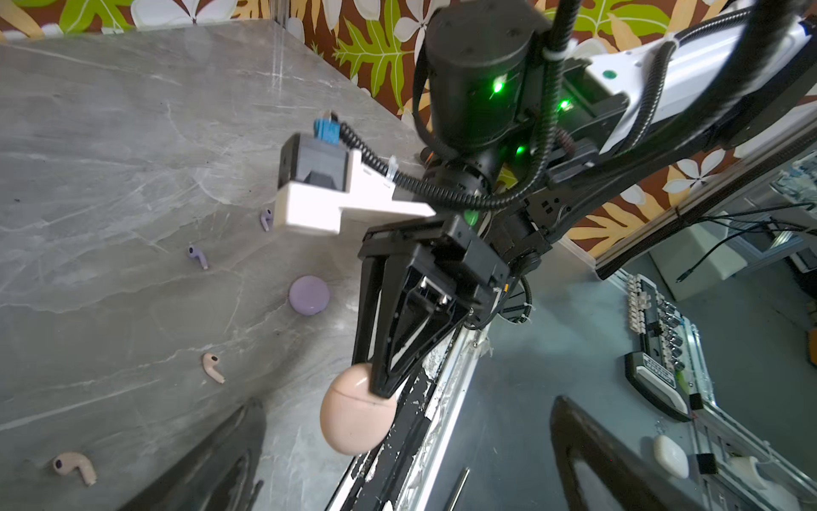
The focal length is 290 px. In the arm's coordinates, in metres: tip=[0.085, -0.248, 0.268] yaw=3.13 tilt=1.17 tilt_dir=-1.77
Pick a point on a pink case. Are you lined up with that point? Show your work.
Pink case: at (354, 416)
Going straight down, the gripper lands at: (338, 449)
Error right in the image ≈ 0.005 m
Error up in the image ≈ 0.014 m
Image right, in the arm's axes = (cos(yaw), sin(yaw)) = (cos(3.13), sin(3.13)) = (-1.000, 0.012)
Image up, in the arm's axes = (-sin(yaw), cos(yaw)) = (-0.012, -1.000)
Move = error right · image right + error up · image up = 0.005 · (-1.000, 0.012) + 0.014 · (-0.012, -1.000) = (-0.005, -0.014) m
Goal = tip + move = (0.085, -0.248) + (-0.005, -0.014) = (0.080, -0.262) m
Length of the move = √((-0.005)² + (-0.014)²) = 0.015 m
Lined up (within 0.02 m)? 0.015 < 0.02, so yes
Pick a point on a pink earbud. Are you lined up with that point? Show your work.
Pink earbud: at (209, 368)
Going straight down, the gripper lands at: (338, 449)
Error right in the image ≈ -0.109 m
Error up in the image ≈ 0.076 m
Image right, in the arm's axes = (cos(yaw), sin(yaw)) = (cos(3.13), sin(3.13)) = (-1.000, 0.012)
Image up, in the arm's axes = (-sin(yaw), cos(yaw)) = (-0.012, -1.000)
Move = error right · image right + error up · image up = -0.109 · (-1.000, 0.012) + 0.076 · (-0.012, -1.000) = (0.108, -0.077) m
Goal = tip + move = (0.085, -0.248) + (0.108, -0.077) = (0.193, -0.325) m
Length of the move = √(0.108² + (-0.077)²) = 0.133 m
Lined up (within 0.02 m)? 0.133 ≥ 0.02, so no
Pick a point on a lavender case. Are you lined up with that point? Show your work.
Lavender case: at (309, 295)
Going straight down, the gripper lands at: (338, 449)
Error right in the image ≈ -0.028 m
Error up in the image ≈ 0.166 m
Image right, in the arm's axes = (cos(yaw), sin(yaw)) = (cos(3.13), sin(3.13)) = (-1.000, 0.012)
Image up, in the arm's axes = (-sin(yaw), cos(yaw)) = (-0.012, -1.000)
Move = error right · image right + error up · image up = -0.028 · (-1.000, 0.012) + 0.166 · (-0.012, -1.000) = (0.026, -0.166) m
Goal = tip + move = (0.085, -0.248) + (0.026, -0.166) = (0.111, -0.414) m
Length of the move = √(0.026² + (-0.166)²) = 0.168 m
Lined up (within 0.02 m)? 0.168 ≥ 0.02, so no
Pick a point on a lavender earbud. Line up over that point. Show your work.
Lavender earbud: at (199, 255)
Going straight down, the gripper lands at: (338, 449)
Error right in the image ≈ -0.164 m
Error up in the image ≈ 0.196 m
Image right, in the arm's axes = (cos(yaw), sin(yaw)) = (cos(3.13), sin(3.13)) = (-1.000, 0.012)
Image up, in the arm's axes = (-sin(yaw), cos(yaw)) = (-0.012, -1.000)
Move = error right · image right + error up · image up = -0.164 · (-1.000, 0.012) + 0.196 · (-0.012, -1.000) = (0.162, -0.198) m
Goal = tip + move = (0.085, -0.248) + (0.162, -0.198) = (0.247, -0.446) m
Length of the move = √(0.162² + (-0.198)²) = 0.256 m
Lined up already (within 0.02 m)? 0.256 ≥ 0.02, so no
